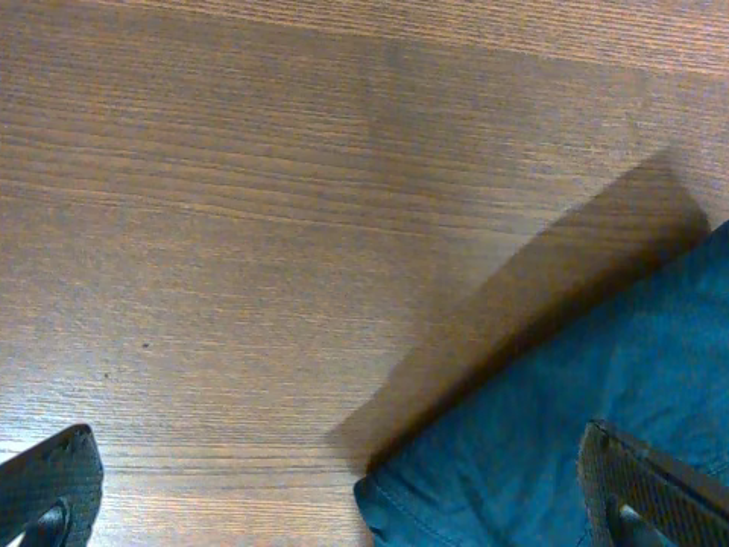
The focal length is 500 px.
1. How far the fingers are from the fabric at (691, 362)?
25.2 cm, roughly.
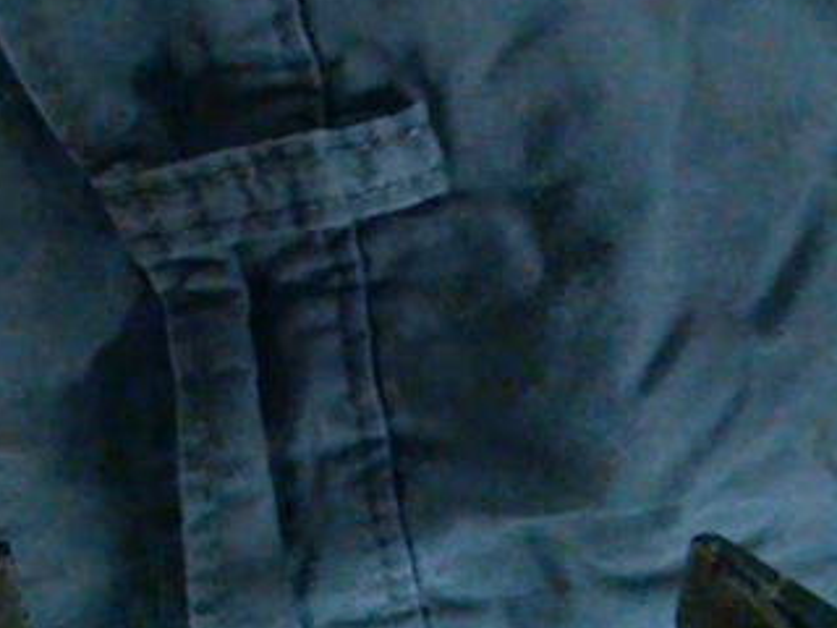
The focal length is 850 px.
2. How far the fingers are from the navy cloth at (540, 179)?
6.8 cm, roughly.
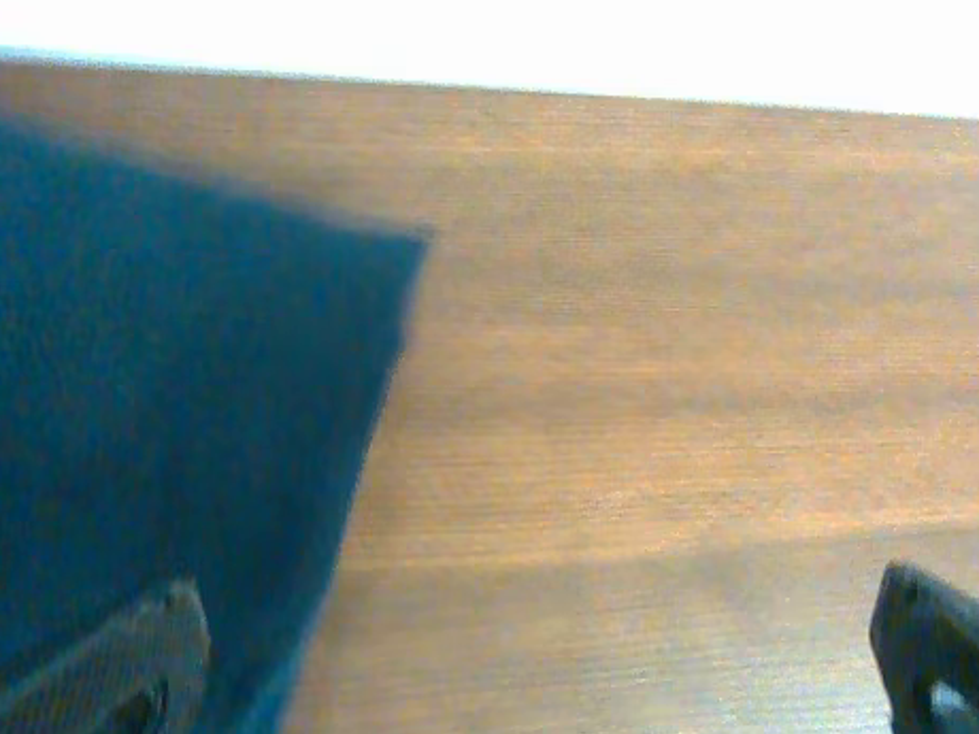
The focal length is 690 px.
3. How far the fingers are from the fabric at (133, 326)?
14.0 cm, roughly.
